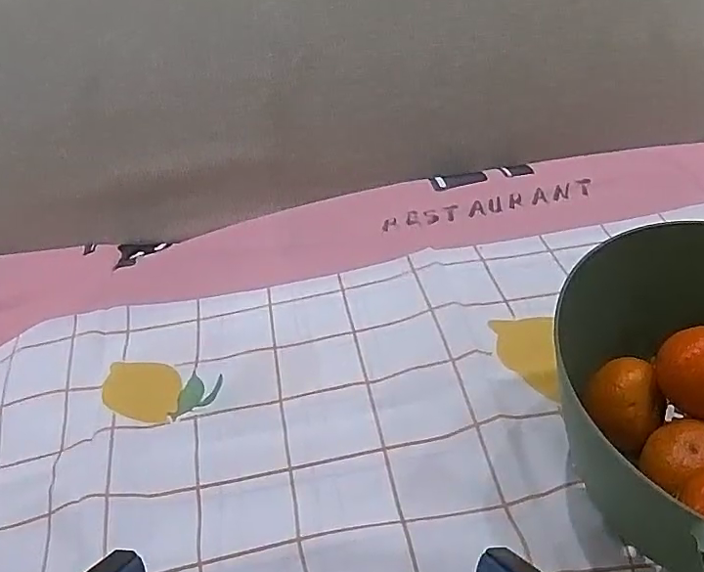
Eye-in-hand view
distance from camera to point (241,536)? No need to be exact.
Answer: 33cm
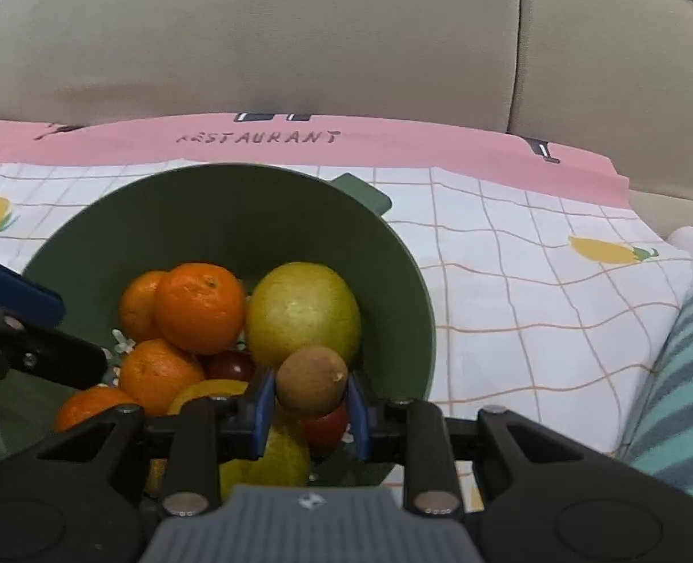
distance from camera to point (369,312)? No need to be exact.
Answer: 21cm
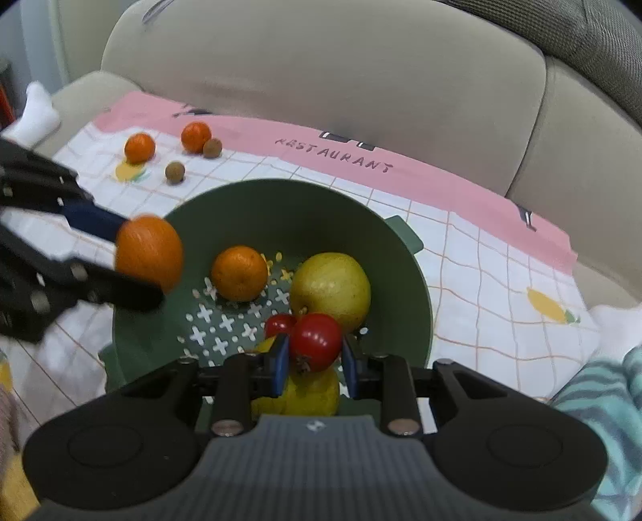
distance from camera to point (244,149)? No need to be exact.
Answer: 39cm
